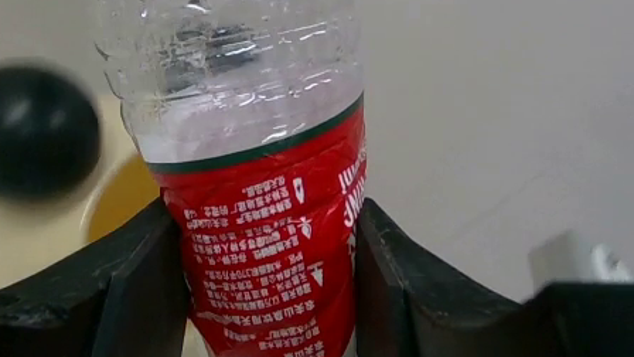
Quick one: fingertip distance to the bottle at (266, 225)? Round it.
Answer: approximately 4 centimetres
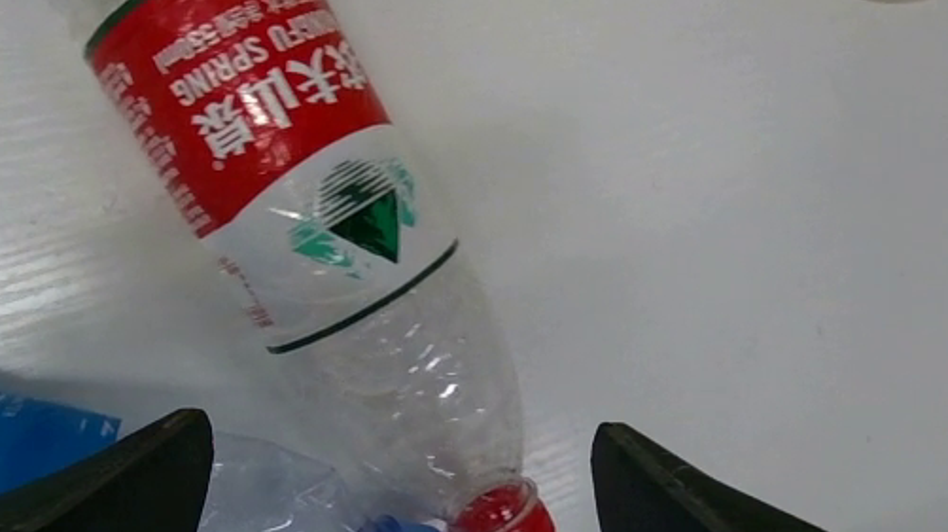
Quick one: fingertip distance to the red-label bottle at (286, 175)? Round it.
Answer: approximately 7 centimetres
